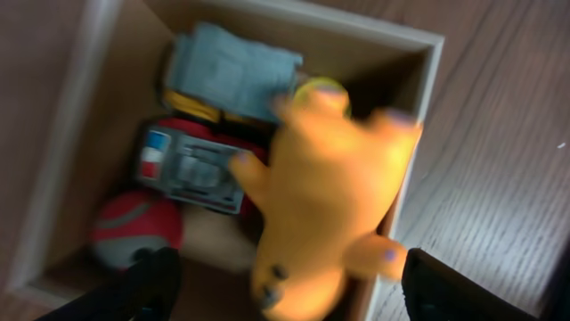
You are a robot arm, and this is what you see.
> From this vantage point, how far off is the spot at [351, 186]? Report lengths in cm. No need to be exact. Don't use digits.
Thirteen centimetres
> Can you see whether the spot at [228, 261] or the spot at [101, 46] is farther from the camera?
The spot at [228, 261]
> What's the distance to the spot at [49, 280] from the camera position? Report lengths in cm. No need to be exact. Don't use digits.
Sixteen centimetres
